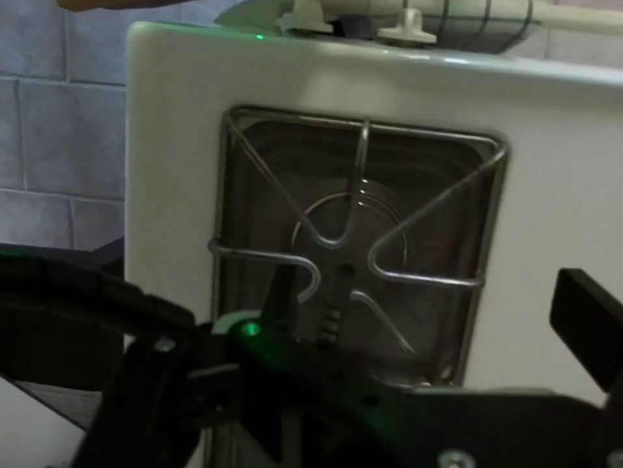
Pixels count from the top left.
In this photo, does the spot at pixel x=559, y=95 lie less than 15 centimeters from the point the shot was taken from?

No

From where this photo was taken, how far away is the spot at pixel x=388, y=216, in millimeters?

Around 374 millimeters

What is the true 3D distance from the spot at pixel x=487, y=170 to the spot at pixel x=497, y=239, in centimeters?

Around 5 centimeters

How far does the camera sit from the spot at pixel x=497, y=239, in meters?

Around 0.37 meters

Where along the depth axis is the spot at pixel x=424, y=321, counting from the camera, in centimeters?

Around 40 centimeters

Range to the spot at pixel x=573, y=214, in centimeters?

Around 36 centimeters

